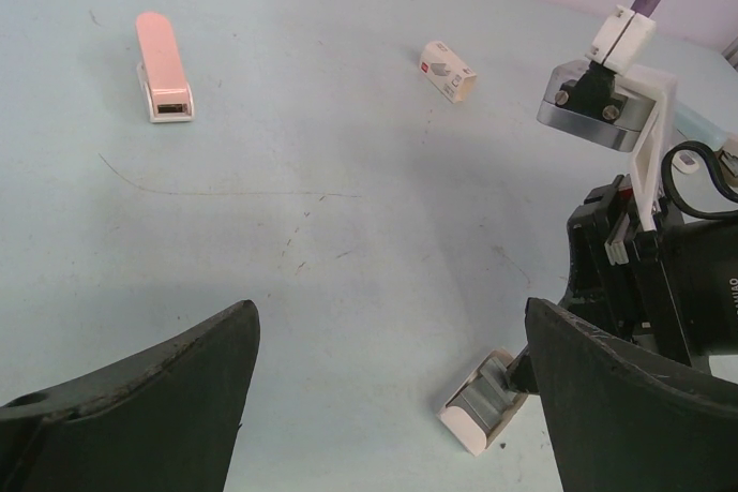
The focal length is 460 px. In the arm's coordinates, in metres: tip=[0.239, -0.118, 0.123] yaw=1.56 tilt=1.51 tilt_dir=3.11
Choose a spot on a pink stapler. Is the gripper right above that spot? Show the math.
Pink stapler: at (162, 77)
Spot straight below the gripper: (321, 417)
Gap right in the picture: about -0.127 m
Gap up in the picture: about 0.190 m
Picture right, in the arm's axes = (cos(yaw), sin(yaw)) = (cos(1.56), sin(1.56)) = (0.011, 1.000)
Picture up, in the arm's axes = (-sin(yaw), cos(yaw)) = (-1.000, 0.011)
Move = gap right * picture right + gap up * picture up = -0.127 * (0.011, 1.000) + 0.190 * (-1.000, 0.011) = (-0.191, -0.125) m
Target = tip + move = (0.239, -0.118) + (-0.191, -0.125) = (0.048, -0.243) m
Length of the move = sqrt((-0.191)^2 + (-0.125)^2) = 0.228 m
Lined up (within 0.02 m)? 0.228 >= 0.02, so no
